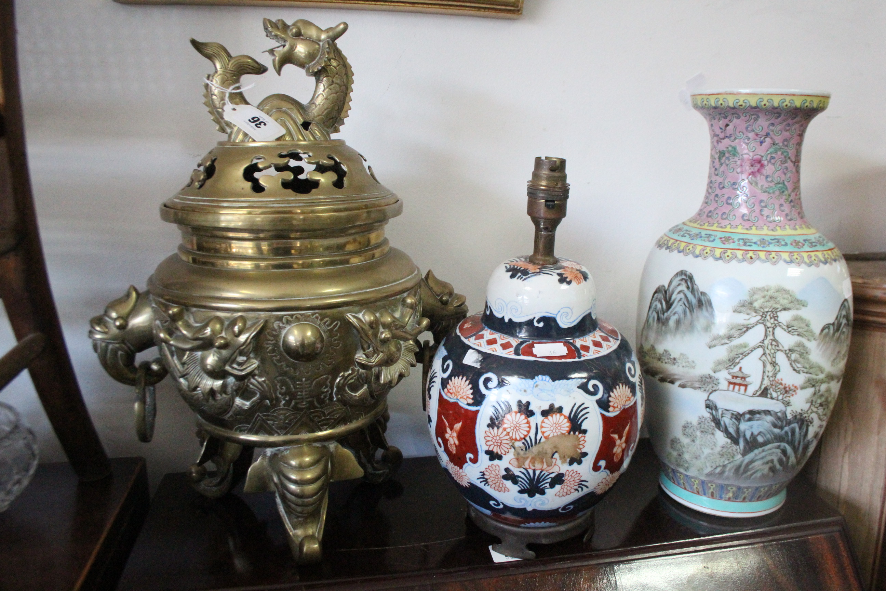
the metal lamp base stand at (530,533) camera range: 60 cm
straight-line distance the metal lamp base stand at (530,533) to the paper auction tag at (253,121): 40 cm
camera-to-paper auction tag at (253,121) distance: 55 cm
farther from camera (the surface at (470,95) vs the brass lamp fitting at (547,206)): the surface at (470,95)
